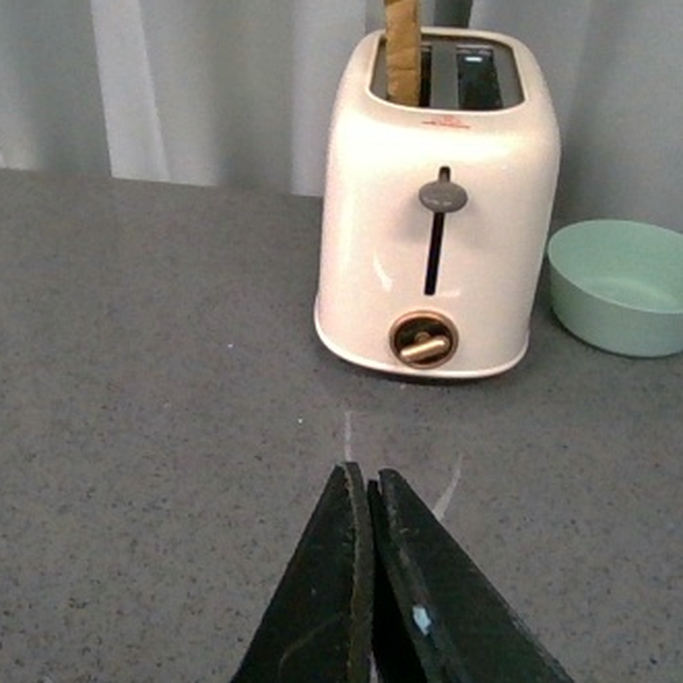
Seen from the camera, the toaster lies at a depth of 40.8 cm.
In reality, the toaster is 12.3 cm wide.
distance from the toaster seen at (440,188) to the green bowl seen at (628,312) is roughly 17.8 cm
